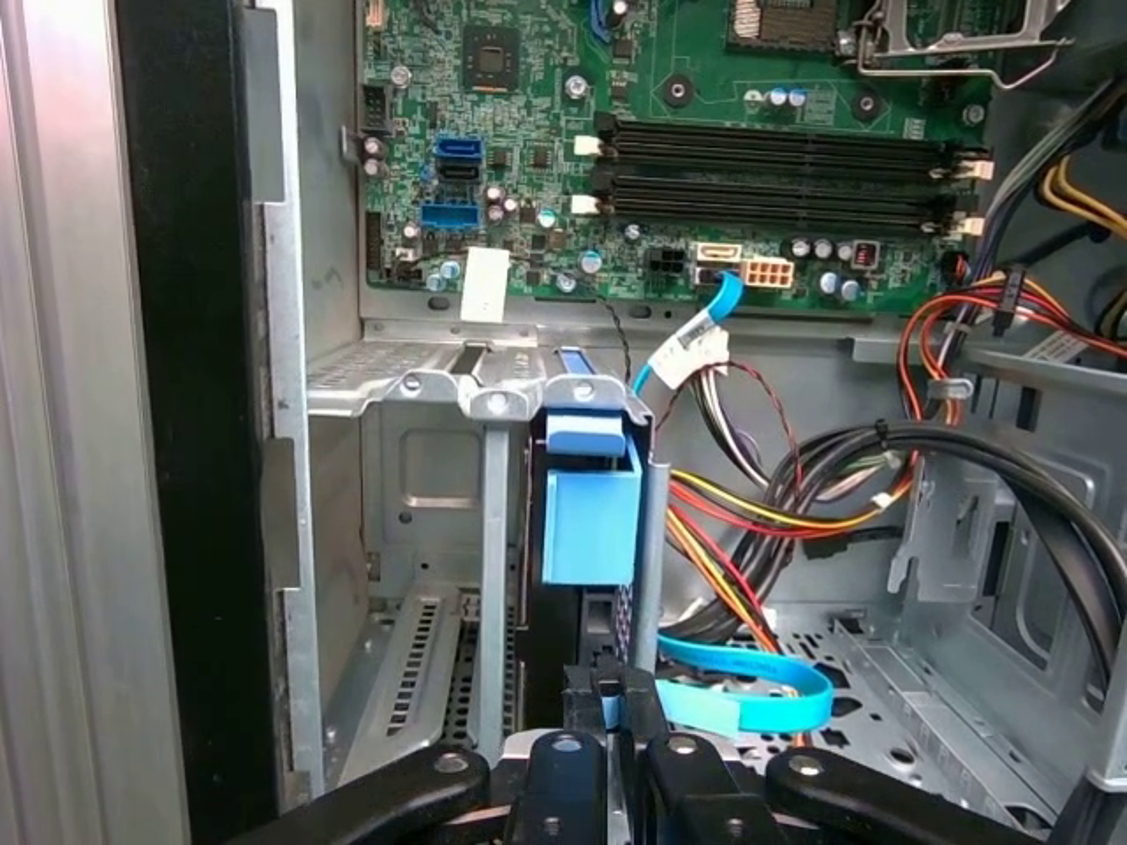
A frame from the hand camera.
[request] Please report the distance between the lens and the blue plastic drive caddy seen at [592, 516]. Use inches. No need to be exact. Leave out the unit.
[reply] 6
